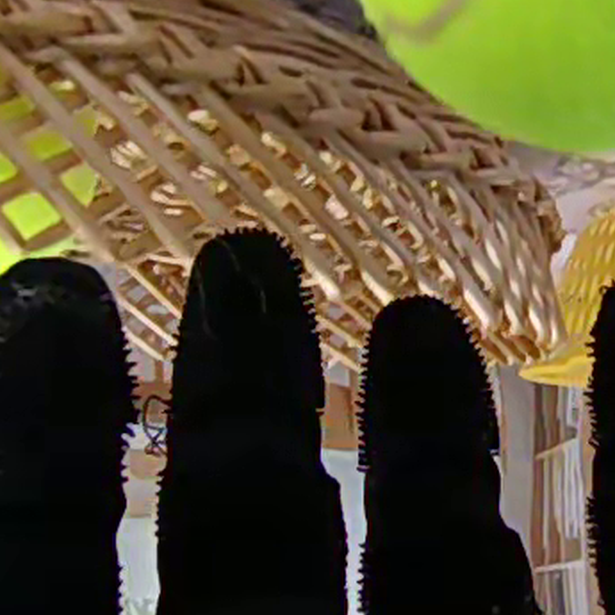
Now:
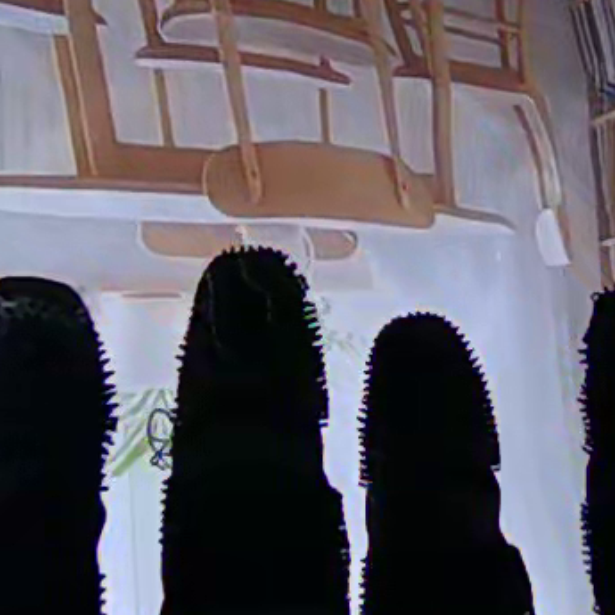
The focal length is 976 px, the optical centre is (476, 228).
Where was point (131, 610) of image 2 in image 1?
out of view
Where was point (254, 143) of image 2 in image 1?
hidden
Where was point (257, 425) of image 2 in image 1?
on the gripper
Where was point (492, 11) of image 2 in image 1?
hidden
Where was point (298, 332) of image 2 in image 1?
on the gripper
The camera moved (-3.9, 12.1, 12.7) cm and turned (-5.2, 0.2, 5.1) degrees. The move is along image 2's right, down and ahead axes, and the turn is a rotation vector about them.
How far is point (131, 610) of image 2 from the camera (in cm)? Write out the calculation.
Match in image 1: out of view, so can't triangulate
Depth: about 53.2 cm
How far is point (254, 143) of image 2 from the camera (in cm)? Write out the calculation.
Match in image 1: hidden, so can't triangulate
Depth: about 65.2 cm
